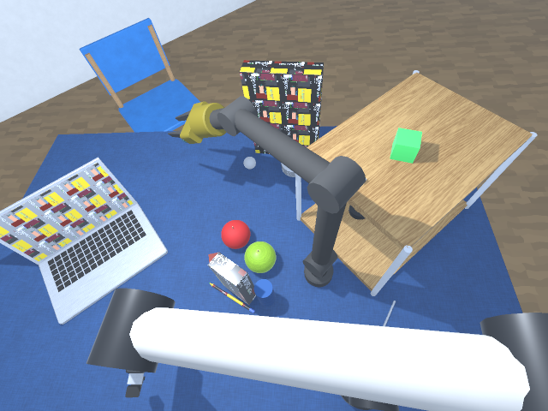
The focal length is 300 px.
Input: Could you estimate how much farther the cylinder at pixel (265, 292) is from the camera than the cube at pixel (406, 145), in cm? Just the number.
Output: 12.4
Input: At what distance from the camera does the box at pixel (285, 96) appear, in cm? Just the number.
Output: 78.7
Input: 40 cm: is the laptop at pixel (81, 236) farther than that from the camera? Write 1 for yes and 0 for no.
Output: 1
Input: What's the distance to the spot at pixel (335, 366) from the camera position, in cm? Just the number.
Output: 26.1
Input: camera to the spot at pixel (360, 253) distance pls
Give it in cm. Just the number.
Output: 78.0
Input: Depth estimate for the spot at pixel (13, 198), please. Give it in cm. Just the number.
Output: 219.9
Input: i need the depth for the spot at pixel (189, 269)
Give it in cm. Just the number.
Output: 81.6
